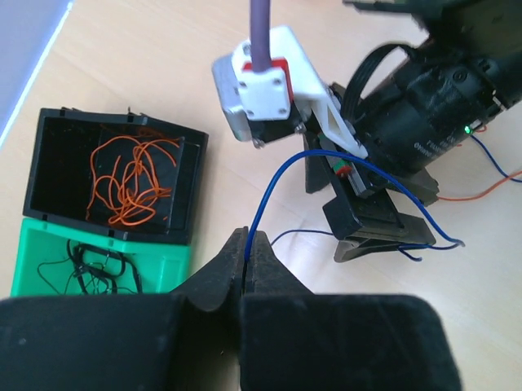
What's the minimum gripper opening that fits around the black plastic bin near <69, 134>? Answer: Around 11.7 cm, I'd say.
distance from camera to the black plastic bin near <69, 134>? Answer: I'd say 36.9 cm.
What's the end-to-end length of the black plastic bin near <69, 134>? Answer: I'd guess 18.0 cm.
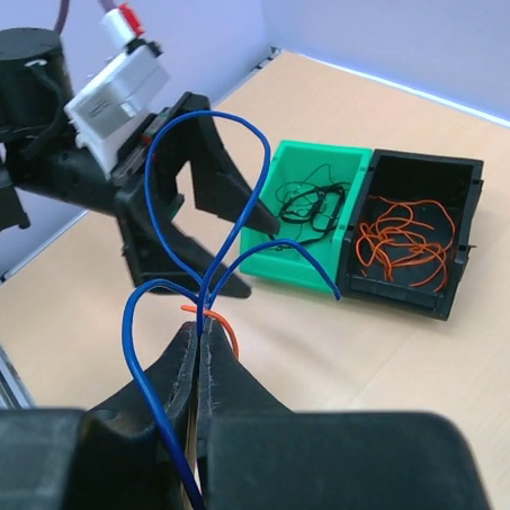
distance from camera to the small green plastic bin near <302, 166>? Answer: I'd say 58.6 cm.
